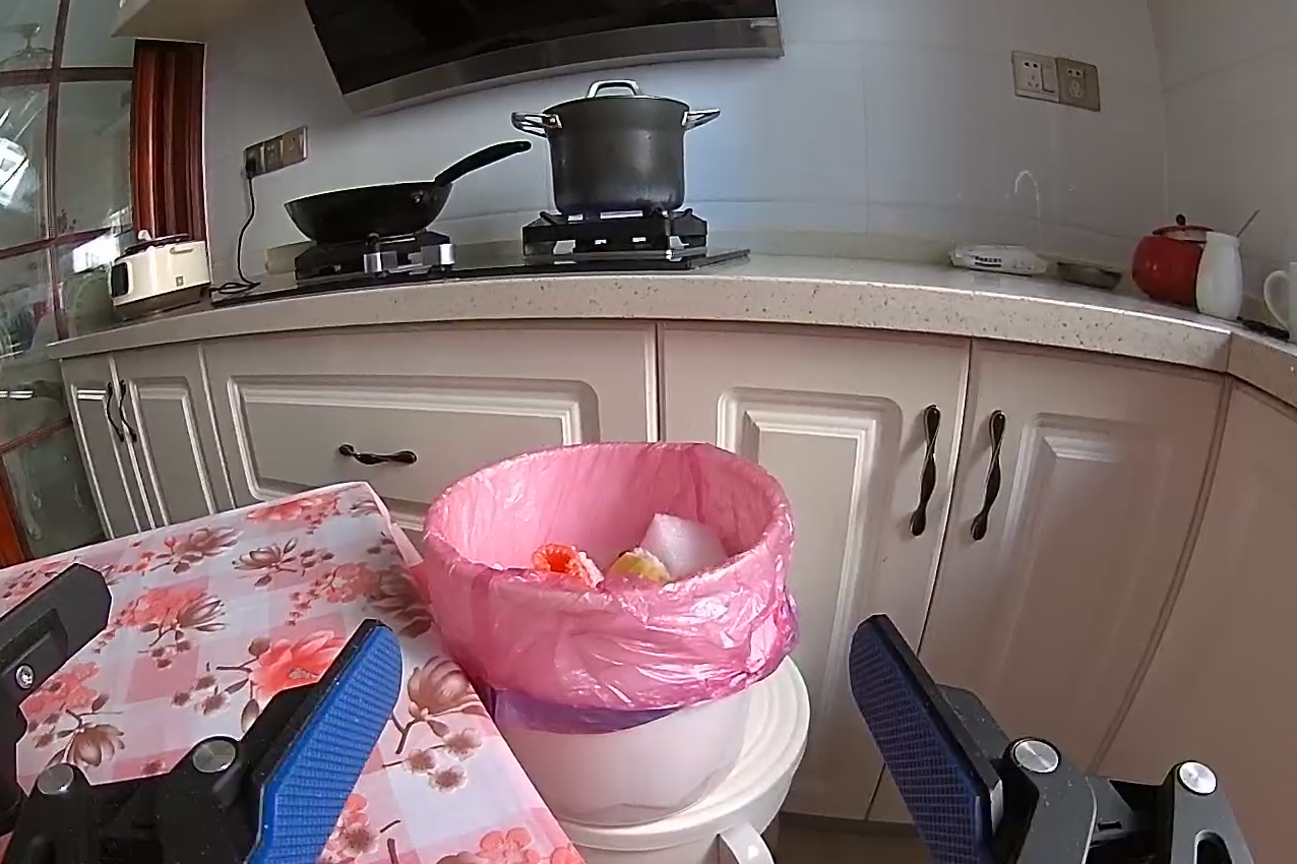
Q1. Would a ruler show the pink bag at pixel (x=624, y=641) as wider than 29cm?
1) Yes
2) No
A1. 2)

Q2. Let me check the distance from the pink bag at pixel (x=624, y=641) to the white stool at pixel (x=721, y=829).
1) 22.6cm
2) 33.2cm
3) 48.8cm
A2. 1)

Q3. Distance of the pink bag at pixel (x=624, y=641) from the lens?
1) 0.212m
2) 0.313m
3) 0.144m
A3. 2)

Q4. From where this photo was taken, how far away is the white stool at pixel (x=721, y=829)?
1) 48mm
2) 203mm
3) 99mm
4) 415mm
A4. 4)

